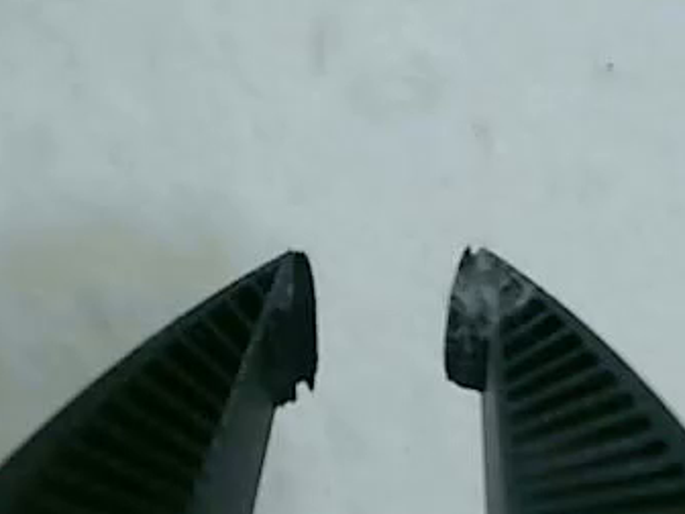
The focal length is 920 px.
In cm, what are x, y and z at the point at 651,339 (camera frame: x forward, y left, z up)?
(19.6, -6.6, -1.8)

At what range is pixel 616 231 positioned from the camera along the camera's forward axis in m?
0.20

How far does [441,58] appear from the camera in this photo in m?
0.19

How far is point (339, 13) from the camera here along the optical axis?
7.49 inches

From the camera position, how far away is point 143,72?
0.592 ft

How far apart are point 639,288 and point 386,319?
0.188 feet

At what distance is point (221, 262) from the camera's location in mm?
179

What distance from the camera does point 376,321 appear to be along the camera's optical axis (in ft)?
0.60

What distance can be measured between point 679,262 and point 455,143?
56 mm

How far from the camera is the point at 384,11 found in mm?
192

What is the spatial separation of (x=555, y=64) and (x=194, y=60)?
0.08m

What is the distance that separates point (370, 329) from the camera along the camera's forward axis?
181 millimetres

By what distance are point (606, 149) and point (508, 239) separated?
0.03m

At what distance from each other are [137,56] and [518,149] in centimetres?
8.1

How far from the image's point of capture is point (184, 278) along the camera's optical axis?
6.98 inches

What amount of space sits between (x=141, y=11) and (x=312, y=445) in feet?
0.30

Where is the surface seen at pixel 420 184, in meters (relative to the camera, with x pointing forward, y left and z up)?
(0.190, -0.016, 0.015)

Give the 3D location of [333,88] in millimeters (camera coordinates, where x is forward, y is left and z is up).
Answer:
(188, 2, 35)
